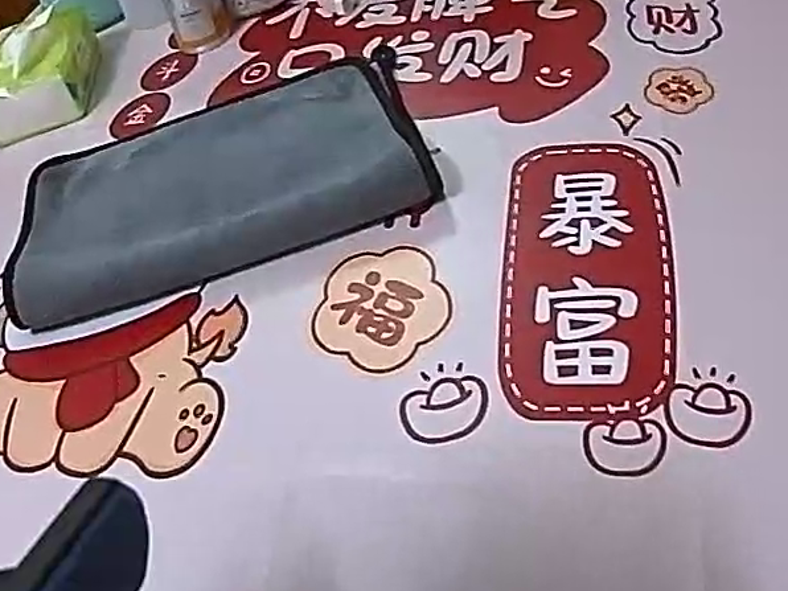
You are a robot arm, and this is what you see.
Input: right or left: to end up in the horizontal centre of the frame, which way does the red printed banner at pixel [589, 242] move?
Output: left
Input: Suppose the fingers open to 5 cm. Is the red printed banner narrow enough to slip between them? True or false?
Output: false
